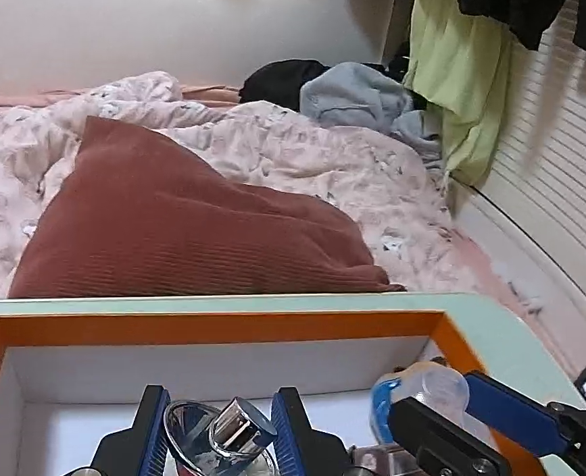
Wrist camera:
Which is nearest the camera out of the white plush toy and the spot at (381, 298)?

no white plush toy visible

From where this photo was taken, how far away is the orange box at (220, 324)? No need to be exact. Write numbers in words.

nineteen centimetres

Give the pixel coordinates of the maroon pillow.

(192, 220)

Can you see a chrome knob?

yes

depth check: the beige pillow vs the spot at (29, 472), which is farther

no beige pillow in view

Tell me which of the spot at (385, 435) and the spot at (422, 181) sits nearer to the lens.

the spot at (385, 435)

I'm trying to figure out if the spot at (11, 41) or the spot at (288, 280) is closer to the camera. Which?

the spot at (288, 280)

